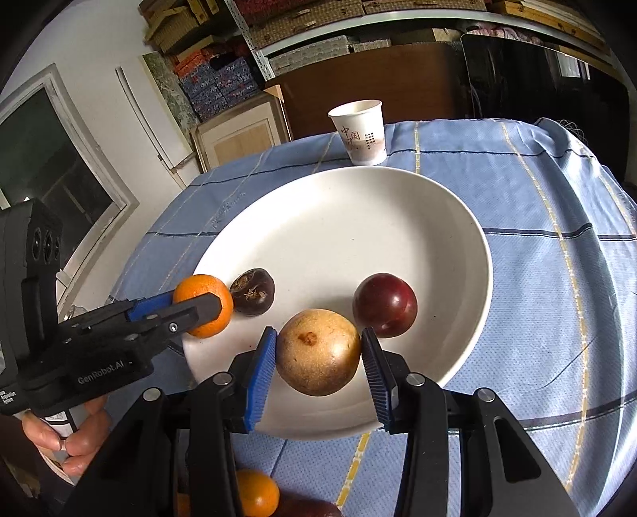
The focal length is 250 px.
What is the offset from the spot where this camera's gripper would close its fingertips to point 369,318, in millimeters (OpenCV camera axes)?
(27, -9, 10)

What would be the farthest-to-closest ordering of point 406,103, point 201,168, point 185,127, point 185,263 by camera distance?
1. point 201,168
2. point 185,127
3. point 406,103
4. point 185,263

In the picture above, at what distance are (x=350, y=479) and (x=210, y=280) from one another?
169 mm

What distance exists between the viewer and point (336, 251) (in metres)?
0.23

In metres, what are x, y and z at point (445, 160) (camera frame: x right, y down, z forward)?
(0.167, -0.147, 0.272)

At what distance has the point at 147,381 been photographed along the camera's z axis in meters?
0.21

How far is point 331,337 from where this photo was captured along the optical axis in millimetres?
112

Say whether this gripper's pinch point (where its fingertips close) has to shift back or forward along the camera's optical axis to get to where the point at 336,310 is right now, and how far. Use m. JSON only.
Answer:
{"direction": "forward", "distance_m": 0.056}

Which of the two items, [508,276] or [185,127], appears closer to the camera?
[508,276]

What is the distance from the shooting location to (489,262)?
0.425ft

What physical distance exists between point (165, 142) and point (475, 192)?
157.5 centimetres

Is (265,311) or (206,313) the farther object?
(265,311)

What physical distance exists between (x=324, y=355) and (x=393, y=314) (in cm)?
4.9

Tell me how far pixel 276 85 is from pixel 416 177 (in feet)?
3.68

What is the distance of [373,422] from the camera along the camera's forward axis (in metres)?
0.10

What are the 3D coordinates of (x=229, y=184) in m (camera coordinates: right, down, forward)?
(-0.185, -0.175, 0.452)

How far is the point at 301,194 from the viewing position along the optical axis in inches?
10.57

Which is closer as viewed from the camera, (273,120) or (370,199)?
(370,199)

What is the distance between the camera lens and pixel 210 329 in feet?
0.53

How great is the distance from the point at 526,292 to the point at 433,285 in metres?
0.08

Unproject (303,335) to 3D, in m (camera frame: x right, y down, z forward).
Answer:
(-0.008, 0.030, 0.114)

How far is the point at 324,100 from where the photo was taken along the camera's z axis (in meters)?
0.95

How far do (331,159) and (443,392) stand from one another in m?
0.37

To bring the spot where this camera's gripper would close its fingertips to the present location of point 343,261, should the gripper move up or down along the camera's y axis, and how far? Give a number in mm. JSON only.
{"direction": "up", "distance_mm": 45}

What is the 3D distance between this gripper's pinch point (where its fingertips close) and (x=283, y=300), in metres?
0.09

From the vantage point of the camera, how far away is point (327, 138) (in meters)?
0.42

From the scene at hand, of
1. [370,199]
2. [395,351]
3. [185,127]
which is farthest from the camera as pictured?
[185,127]
